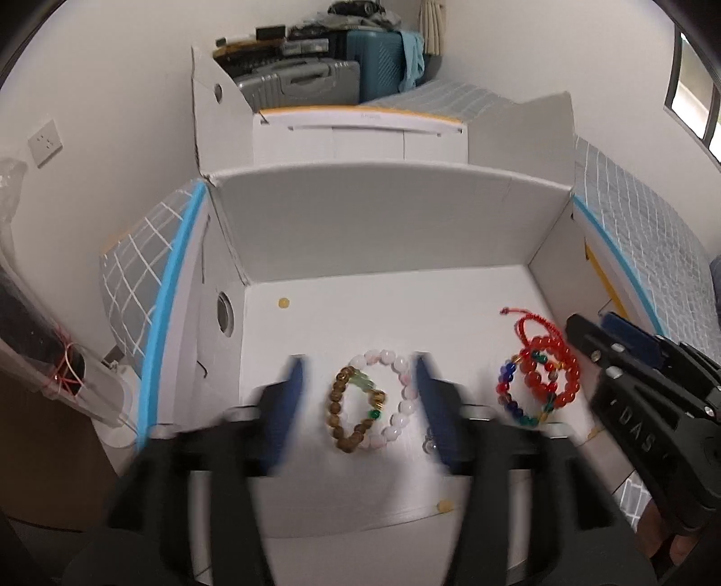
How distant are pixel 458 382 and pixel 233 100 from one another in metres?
0.355

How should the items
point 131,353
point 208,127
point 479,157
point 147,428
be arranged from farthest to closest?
point 479,157, point 131,353, point 208,127, point 147,428

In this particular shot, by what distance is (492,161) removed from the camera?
34.1 cm

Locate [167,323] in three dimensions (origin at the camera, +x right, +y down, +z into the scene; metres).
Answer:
(-0.086, 0.012, 0.103)

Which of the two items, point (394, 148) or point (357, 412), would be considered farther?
point (394, 148)

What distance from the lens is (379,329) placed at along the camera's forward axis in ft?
0.780

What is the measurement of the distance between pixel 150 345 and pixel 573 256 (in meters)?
0.345

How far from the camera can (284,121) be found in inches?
13.31

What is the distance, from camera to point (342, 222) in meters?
0.214

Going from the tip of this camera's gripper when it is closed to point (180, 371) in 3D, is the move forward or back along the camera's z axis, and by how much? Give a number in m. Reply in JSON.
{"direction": "back", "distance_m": 0.024}

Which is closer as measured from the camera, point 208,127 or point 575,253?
point 208,127

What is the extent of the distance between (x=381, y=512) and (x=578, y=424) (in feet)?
0.680

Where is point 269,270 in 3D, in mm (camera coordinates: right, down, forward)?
(-81, -24, 243)

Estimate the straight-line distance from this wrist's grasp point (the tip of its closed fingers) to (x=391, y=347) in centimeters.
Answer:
10.3

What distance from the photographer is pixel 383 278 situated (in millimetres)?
270

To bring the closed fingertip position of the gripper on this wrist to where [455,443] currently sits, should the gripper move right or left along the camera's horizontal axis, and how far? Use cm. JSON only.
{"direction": "right", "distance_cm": 2.8}

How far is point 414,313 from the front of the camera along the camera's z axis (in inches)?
9.81

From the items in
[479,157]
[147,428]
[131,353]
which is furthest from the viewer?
[479,157]

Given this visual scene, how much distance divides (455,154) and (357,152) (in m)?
0.168

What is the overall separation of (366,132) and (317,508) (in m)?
0.453

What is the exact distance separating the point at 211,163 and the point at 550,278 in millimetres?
354

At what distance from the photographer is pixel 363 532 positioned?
145 mm

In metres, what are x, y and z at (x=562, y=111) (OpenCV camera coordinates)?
(0.228, -0.207, 0.193)

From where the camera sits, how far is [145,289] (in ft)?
0.807

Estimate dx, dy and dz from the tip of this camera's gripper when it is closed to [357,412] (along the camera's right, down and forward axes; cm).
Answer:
(-0.1, 5.3, 6.6)

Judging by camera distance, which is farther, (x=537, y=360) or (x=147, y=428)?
(x=537, y=360)

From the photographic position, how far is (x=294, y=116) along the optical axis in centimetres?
33.8
